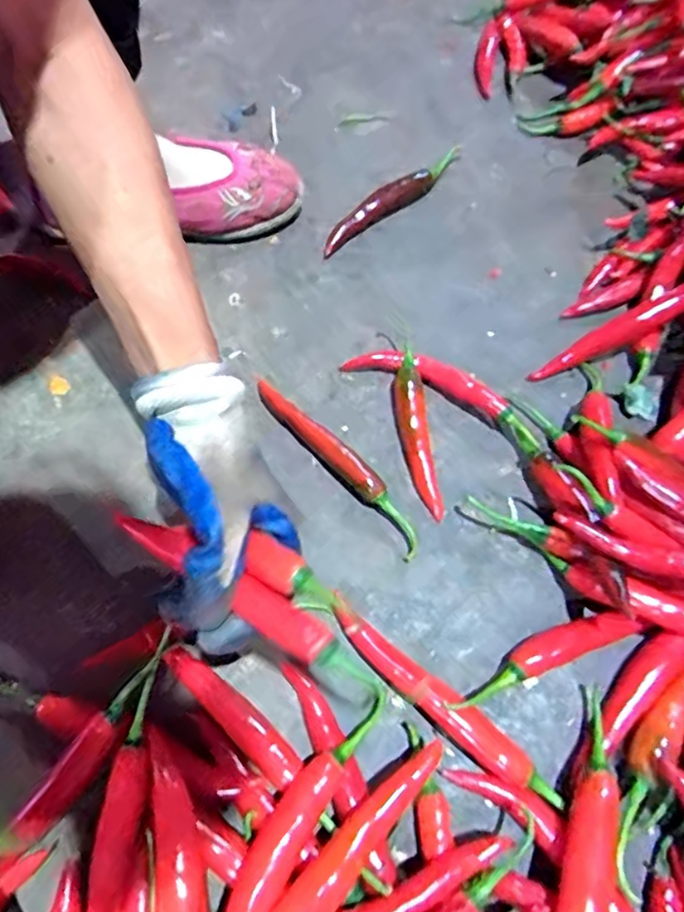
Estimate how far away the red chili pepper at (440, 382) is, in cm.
42.7
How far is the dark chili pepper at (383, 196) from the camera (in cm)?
51.0
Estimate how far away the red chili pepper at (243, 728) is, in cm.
33.8
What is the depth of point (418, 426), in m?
0.402
